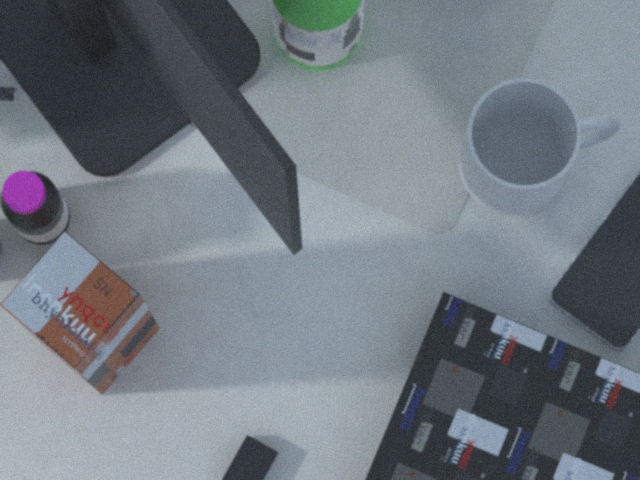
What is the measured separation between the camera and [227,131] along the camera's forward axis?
1509mm

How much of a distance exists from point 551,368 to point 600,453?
7.2 centimetres

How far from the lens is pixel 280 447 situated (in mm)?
1784

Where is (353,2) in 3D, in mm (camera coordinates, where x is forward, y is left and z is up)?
(1683, -24, 172)

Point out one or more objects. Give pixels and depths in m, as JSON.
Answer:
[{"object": "bottle", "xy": [34, 207], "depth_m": 1.695}]

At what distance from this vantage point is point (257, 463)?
176.6 centimetres

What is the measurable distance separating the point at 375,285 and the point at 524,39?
0.747 ft

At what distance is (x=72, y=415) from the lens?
5.868ft

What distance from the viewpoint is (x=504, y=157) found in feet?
5.948

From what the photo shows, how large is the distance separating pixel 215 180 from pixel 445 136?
0.183 meters

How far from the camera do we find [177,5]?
5.994ft

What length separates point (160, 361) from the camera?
179.5 centimetres

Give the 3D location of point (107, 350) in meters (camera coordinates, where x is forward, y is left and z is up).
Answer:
(1.659, 0.151, -0.079)

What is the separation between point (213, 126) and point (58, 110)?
276mm

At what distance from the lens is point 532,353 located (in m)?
1.738
